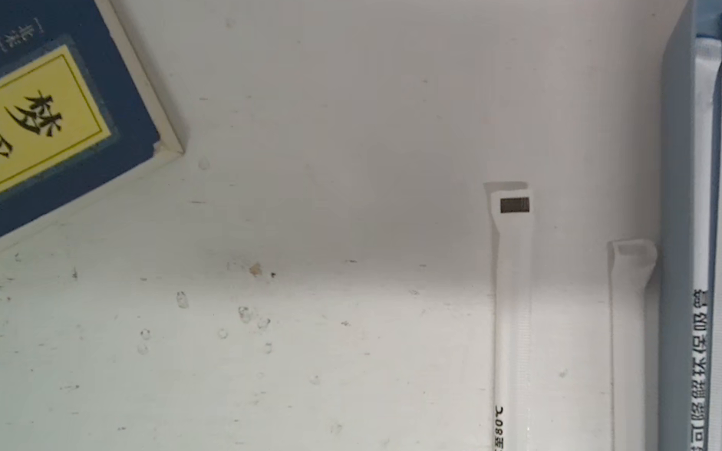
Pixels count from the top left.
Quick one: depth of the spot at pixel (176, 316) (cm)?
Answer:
20.1 cm
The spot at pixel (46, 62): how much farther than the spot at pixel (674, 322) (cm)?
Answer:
5.0 cm
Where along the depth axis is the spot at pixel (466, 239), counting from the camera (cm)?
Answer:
18.1 cm
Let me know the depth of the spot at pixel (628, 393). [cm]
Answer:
16.6 cm
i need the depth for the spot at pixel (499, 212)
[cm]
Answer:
17.8 cm
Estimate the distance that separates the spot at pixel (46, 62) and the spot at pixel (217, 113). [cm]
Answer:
5.1 cm
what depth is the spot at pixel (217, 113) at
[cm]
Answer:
20.1 cm
